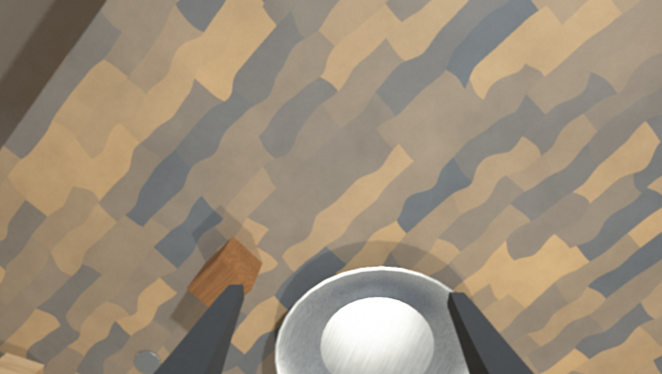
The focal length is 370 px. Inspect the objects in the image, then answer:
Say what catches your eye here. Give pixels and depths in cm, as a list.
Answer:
- block (226, 272): 28.4 cm
- plate (373, 351): 34.8 cm
- coin (147, 361): 35.8 cm

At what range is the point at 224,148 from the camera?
302 mm

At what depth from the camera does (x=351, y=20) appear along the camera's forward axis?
0.274 m

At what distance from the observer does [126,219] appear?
0.321 m

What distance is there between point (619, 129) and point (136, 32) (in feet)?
1.237

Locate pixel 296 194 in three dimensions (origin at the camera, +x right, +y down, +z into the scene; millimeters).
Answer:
(-30, 6, 312)

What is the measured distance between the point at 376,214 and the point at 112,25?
0.251 metres

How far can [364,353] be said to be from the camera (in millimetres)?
348

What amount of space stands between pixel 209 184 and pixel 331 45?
149 mm

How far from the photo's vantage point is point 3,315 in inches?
13.76

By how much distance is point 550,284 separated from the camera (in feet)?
1.082

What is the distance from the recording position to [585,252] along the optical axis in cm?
32.1

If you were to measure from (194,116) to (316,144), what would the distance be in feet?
0.326

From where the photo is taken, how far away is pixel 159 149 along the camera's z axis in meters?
0.303

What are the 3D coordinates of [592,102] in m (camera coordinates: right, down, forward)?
(0.199, -0.064, 0.287)
